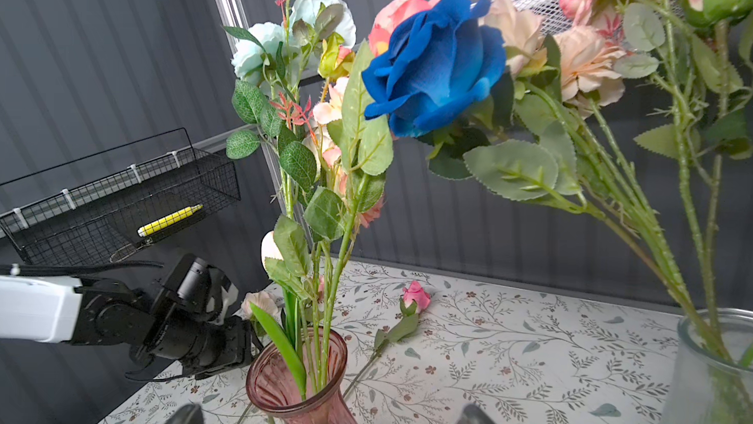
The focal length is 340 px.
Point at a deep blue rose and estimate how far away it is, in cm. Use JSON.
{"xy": [437, 71], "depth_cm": 16.7}
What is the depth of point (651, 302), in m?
0.56
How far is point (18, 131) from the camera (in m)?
0.58
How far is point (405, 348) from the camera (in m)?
0.60
